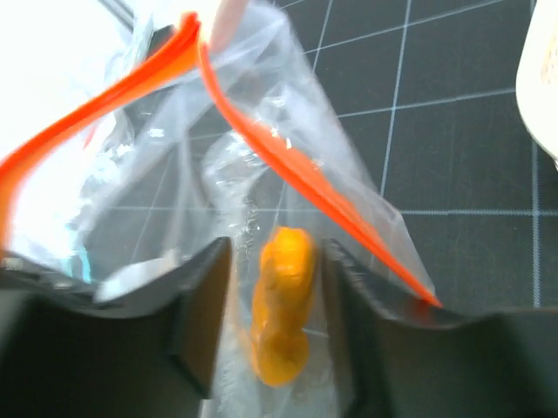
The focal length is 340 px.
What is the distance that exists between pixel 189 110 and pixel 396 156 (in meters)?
0.327

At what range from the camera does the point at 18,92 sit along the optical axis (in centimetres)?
56.2

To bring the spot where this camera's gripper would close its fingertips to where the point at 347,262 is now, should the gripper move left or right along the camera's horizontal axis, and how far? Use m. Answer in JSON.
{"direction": "right", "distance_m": 0.025}

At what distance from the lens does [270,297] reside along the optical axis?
0.460 ft

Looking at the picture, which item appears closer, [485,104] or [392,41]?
[485,104]

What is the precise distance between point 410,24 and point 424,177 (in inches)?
7.27

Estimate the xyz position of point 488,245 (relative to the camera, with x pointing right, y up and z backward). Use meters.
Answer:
(0.146, -0.026, -0.238)

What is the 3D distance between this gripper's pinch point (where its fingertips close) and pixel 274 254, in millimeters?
6

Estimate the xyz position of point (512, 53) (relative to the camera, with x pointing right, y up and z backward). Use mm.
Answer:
(196, 131, -285)

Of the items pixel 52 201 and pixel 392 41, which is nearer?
pixel 392 41

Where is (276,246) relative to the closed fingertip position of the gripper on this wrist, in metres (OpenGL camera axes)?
(0.001, 0.002, 0.004)

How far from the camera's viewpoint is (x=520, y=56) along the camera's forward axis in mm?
281

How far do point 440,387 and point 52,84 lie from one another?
0.710m

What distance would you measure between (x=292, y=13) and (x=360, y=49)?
0.154 meters

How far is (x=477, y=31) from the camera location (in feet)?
1.021

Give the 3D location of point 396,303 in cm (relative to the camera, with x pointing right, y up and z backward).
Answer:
(2.7, -2.2, -8.0)

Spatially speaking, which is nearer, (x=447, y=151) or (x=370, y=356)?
(x=370, y=356)

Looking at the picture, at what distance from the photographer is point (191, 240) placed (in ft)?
1.300

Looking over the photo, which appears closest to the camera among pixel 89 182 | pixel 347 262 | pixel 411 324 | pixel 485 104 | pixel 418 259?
pixel 411 324

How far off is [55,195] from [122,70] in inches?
10.07

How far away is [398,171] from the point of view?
0.970ft

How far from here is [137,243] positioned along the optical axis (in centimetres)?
44.6

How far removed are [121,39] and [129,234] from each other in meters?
0.450

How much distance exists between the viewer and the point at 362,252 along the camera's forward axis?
0.928 feet

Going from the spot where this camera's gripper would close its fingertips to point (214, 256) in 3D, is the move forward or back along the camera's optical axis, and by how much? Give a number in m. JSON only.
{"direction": "back", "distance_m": 0.033}

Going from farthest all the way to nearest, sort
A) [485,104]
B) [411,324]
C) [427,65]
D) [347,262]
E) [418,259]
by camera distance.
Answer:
[427,65], [485,104], [418,259], [347,262], [411,324]

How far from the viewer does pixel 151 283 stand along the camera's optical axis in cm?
9.2
